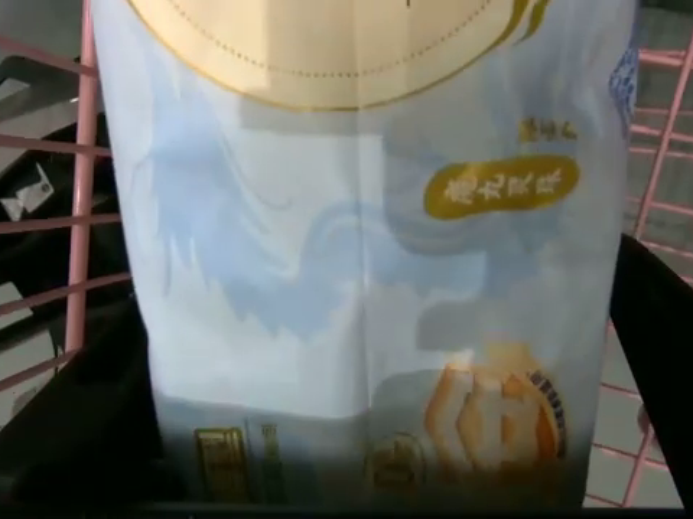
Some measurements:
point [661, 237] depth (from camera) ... 631 millimeters
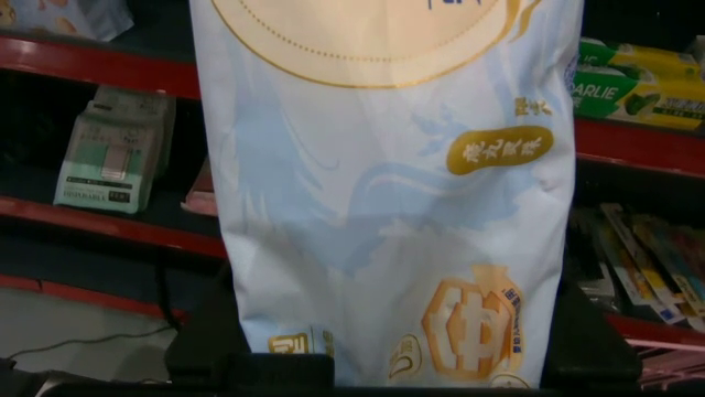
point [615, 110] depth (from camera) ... 358 millimeters
